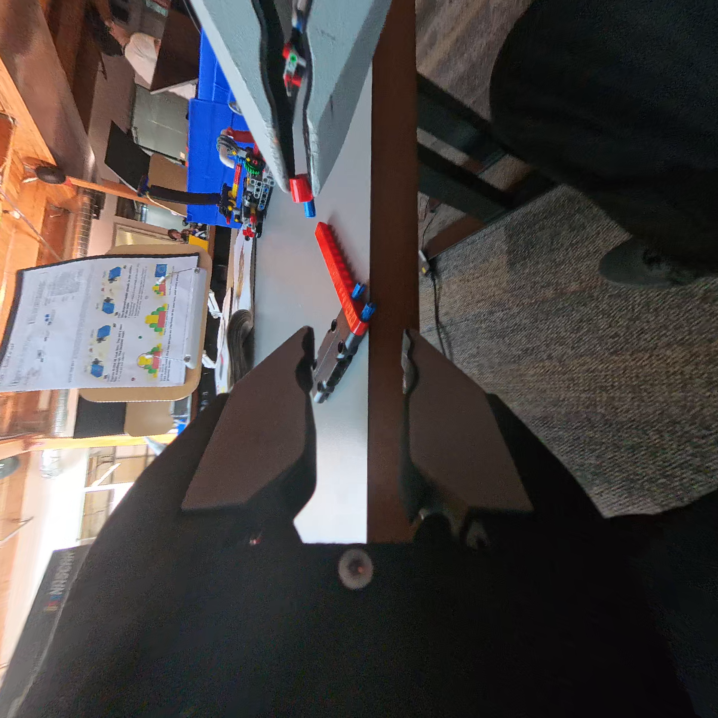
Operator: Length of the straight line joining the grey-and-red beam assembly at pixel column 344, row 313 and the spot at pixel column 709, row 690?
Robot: Approximately 22.5 cm.
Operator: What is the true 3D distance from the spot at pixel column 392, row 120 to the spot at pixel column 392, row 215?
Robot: Approximately 5.8 cm.
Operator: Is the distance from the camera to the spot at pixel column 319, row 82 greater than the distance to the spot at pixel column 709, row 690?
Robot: No.
